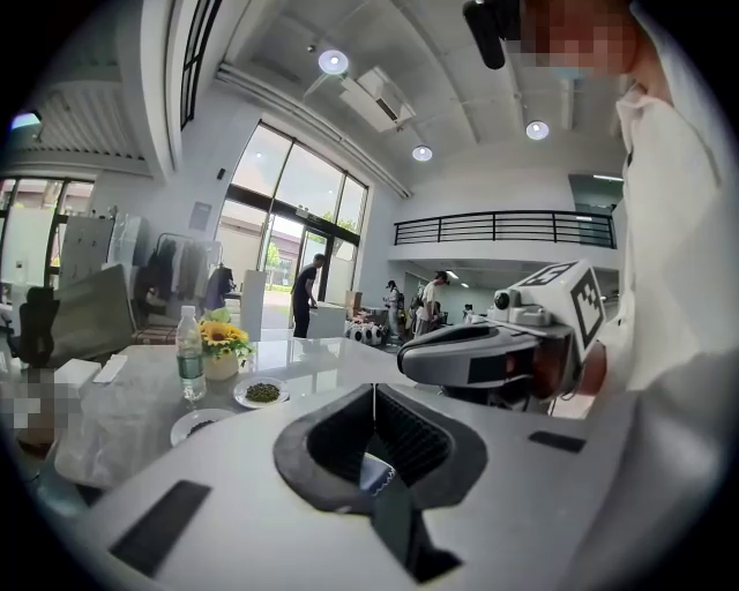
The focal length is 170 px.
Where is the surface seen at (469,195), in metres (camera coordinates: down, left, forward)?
(-2.866, -2.799, 4.135)

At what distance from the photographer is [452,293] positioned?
6783 mm

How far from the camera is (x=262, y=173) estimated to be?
2879 millimetres

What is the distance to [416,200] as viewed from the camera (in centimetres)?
527.1

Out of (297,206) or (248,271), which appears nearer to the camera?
(248,271)

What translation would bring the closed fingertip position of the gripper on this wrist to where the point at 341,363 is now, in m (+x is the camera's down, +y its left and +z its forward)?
(0.244, 0.139, 0.630)

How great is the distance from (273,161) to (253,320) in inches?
138.00

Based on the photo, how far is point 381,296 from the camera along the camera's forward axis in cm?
556.4

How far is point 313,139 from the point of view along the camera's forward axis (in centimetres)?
318.7

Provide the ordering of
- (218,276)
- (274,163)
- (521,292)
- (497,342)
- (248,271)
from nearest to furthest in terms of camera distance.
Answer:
(497,342) → (521,292) → (248,271) → (218,276) → (274,163)

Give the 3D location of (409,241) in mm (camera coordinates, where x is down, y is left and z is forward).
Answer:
(-1767, -1249, 5397)

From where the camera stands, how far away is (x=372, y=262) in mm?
5182

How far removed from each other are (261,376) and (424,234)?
546.2 centimetres

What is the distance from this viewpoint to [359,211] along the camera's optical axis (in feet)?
16.29

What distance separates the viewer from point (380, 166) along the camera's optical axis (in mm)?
4282

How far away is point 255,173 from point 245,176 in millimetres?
233

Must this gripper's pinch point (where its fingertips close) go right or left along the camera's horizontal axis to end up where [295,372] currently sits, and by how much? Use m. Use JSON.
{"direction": "left", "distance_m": 0.282}

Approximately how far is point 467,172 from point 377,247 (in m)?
3.64

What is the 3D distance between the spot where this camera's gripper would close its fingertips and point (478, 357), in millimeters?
64

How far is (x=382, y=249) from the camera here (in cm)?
543.0

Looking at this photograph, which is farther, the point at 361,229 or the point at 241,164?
the point at 361,229

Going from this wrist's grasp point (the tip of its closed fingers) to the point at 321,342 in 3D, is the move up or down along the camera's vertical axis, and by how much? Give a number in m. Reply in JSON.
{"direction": "down", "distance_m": 0.223}

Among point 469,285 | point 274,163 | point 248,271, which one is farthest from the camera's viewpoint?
point 469,285

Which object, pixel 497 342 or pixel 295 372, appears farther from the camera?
pixel 295 372

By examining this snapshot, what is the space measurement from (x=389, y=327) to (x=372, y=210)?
3524mm

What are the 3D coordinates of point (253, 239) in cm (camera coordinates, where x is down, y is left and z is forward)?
(-116.4, 239.1, 306.3)

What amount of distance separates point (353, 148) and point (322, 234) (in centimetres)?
244.8
